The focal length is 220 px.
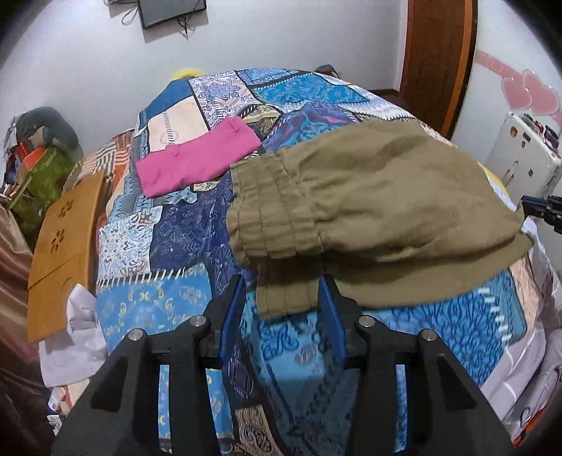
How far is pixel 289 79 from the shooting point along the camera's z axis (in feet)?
1.920

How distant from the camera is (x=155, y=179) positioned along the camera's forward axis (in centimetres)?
40.6

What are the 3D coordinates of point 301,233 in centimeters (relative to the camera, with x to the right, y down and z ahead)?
(1.1, 0.4, 12.3)

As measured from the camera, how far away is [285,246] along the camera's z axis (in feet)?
0.410

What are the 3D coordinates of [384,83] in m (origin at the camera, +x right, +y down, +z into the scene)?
(1.115, -1.567, 1.794)

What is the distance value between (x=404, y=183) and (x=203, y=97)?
61.7cm

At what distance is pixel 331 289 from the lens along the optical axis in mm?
100

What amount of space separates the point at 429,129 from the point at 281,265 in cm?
50.0

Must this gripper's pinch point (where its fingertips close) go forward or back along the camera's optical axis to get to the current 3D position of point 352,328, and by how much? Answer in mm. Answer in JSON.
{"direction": "back", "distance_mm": 57}

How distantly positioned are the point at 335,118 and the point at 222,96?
14.57 inches

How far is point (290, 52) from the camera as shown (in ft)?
4.072

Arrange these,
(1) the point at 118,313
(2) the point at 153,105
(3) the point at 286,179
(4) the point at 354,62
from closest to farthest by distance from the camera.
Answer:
(3) the point at 286,179 → (1) the point at 118,313 → (2) the point at 153,105 → (4) the point at 354,62

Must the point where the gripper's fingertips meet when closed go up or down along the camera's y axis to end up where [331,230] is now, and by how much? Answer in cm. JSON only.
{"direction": "up", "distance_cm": 3.2}

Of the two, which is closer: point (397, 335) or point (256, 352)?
point (397, 335)

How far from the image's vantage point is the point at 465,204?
133mm

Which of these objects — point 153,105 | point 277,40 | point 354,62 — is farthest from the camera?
point 354,62

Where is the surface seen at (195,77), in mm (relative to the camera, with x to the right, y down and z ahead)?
(-307, -528, 587)

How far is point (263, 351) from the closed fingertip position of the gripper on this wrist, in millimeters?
59

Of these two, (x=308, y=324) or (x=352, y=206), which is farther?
(x=308, y=324)

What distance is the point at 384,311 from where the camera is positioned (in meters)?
0.124

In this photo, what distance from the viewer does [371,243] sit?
0.113 metres

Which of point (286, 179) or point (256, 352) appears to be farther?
point (286, 179)

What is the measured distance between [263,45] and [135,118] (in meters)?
1.029

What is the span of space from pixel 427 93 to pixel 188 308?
8.059 ft

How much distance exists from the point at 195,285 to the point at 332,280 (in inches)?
7.30

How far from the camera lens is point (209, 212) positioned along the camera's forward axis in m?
0.289

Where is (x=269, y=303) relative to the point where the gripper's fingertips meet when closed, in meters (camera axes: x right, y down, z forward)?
(-0.008, 0.018, 0.011)
